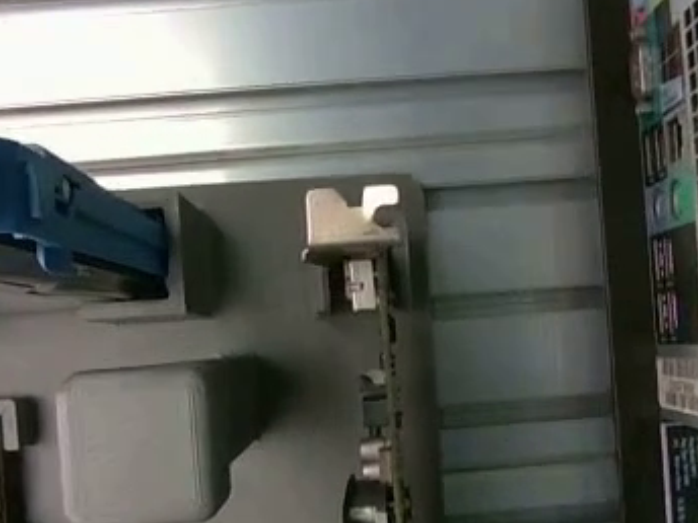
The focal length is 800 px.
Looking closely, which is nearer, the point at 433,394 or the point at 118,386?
the point at 118,386

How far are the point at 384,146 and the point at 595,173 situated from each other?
0.075m

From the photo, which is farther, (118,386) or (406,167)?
(406,167)

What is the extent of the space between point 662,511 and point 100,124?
9.51 inches

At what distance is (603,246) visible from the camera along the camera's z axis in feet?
0.892

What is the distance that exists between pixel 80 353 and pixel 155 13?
125 mm

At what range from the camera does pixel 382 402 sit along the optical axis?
206 mm

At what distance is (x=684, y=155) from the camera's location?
239 mm

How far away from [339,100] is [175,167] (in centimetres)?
6.4

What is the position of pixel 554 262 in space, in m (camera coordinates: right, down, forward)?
(0.074, 0.001, 0.287)

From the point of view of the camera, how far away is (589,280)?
28.5 centimetres

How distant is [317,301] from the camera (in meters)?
0.248

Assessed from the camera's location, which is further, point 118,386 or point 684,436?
point 684,436

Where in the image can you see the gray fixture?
(260,461)

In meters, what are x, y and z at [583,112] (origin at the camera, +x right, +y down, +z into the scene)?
(0.084, -0.053, 0.290)

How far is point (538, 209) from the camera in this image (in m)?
0.289

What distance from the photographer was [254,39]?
0.977ft

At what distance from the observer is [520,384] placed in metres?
0.284
